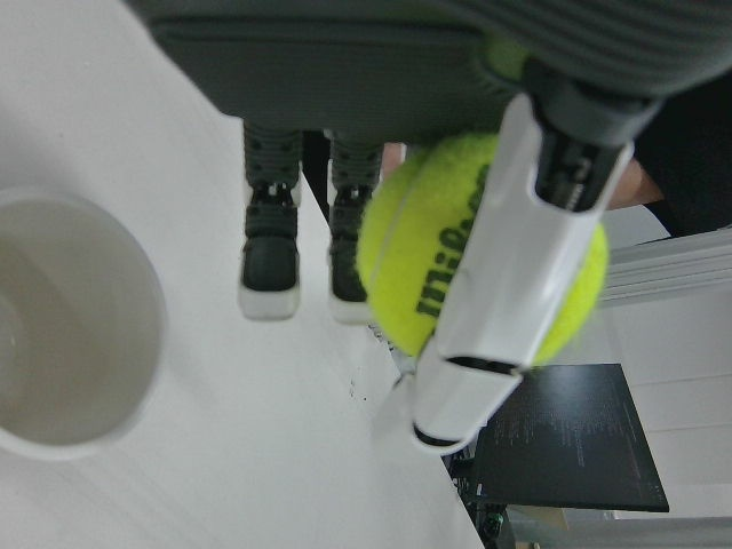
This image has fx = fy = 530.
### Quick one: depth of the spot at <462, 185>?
Estimated at 4 inches.

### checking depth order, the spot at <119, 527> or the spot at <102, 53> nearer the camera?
That would be the spot at <119, 527>.

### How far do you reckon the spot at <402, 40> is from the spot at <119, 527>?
Approximately 13 inches.

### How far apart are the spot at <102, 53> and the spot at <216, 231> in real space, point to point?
Just about 6 inches.

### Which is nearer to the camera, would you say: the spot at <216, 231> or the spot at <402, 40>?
The spot at <402, 40>, I think.

